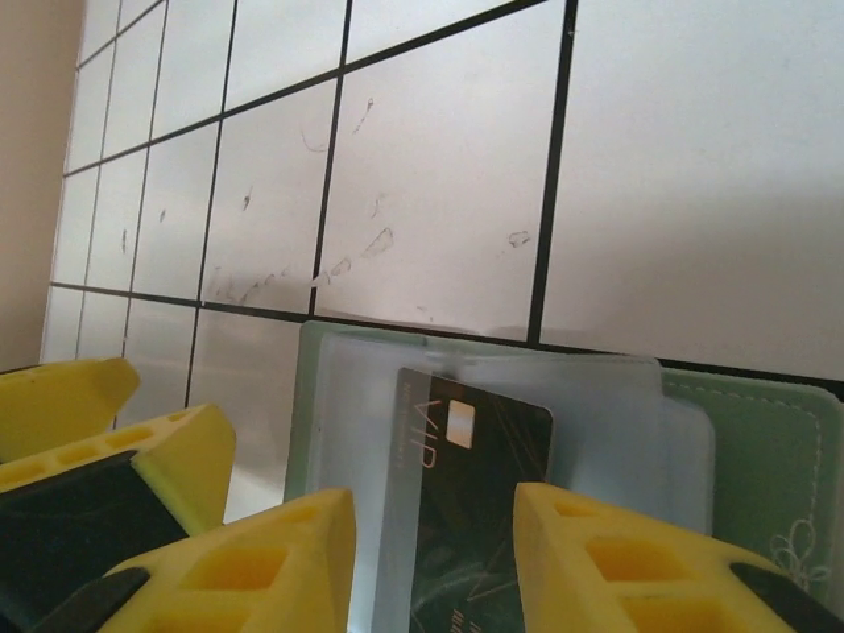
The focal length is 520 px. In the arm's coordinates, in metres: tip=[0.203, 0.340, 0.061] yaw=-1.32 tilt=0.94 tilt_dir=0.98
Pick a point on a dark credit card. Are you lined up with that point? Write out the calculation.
Dark credit card: at (479, 441)
Spot straight below the gripper: (568, 484)
Offset right in the picture: about -0.017 m
Offset up in the picture: about 0.011 m
Picture right, in the arm's axes = (cos(yaw), sin(yaw)) = (cos(-1.32), sin(-1.32)) = (0.248, -0.969)
Picture up, in the arm's axes = (-sin(yaw), cos(yaw)) = (0.969, 0.248)
Move = offset right * picture right + offset up * picture up = -0.017 * (0.248, -0.969) + 0.011 * (0.969, 0.248) = (0.006, 0.019) m
New position = tip + move = (0.203, 0.340) + (0.006, 0.019) = (0.209, 0.359) m
Length of the move = sqrt(0.006^2 + 0.019^2) = 0.01992 m
Lined up (within 0.02 m)? 0.01992 < 0.02, so yes
